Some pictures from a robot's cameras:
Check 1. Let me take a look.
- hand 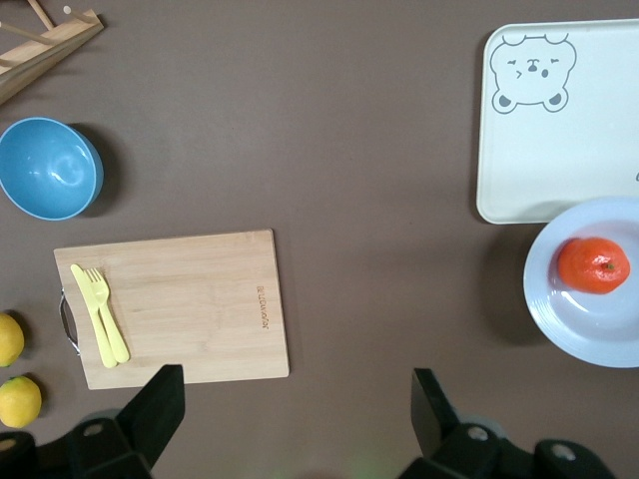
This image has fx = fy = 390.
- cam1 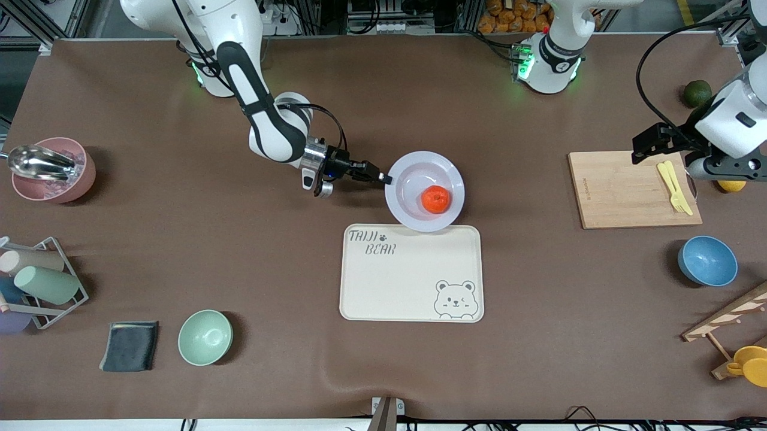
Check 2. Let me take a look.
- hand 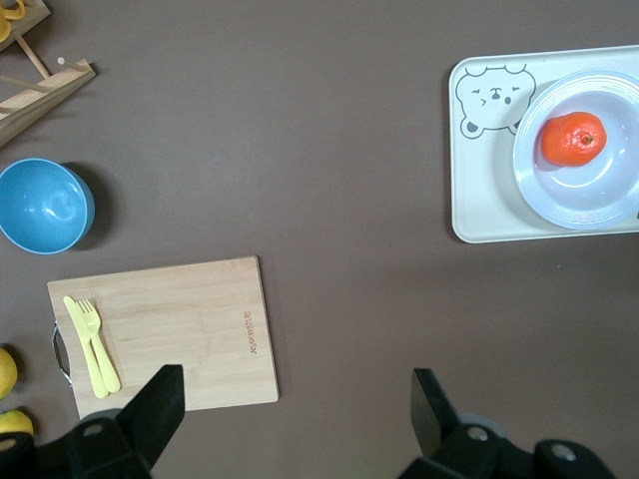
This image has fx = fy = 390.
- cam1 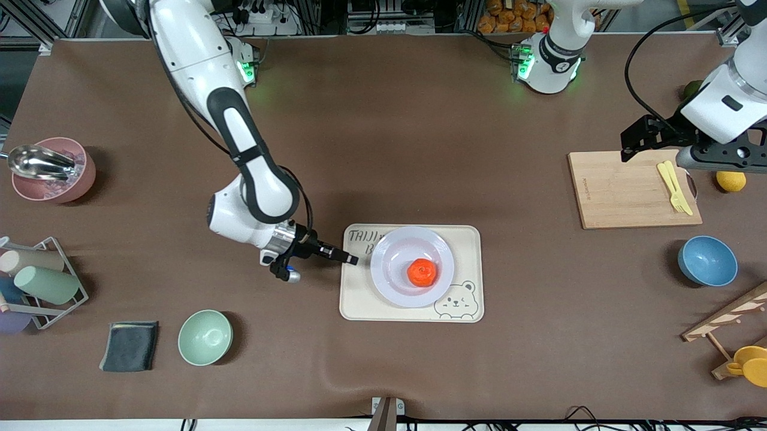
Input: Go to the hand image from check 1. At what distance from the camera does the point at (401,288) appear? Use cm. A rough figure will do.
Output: about 59 cm
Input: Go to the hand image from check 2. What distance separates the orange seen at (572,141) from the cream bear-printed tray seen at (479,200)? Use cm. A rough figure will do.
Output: about 14 cm
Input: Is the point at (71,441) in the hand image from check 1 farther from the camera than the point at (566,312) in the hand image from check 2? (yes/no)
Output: no
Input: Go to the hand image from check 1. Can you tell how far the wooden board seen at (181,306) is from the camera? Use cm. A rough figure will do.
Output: about 59 cm
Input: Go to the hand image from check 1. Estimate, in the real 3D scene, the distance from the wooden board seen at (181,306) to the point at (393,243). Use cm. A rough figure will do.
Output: about 34 cm
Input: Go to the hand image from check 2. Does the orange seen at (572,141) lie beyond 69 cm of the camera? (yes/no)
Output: no
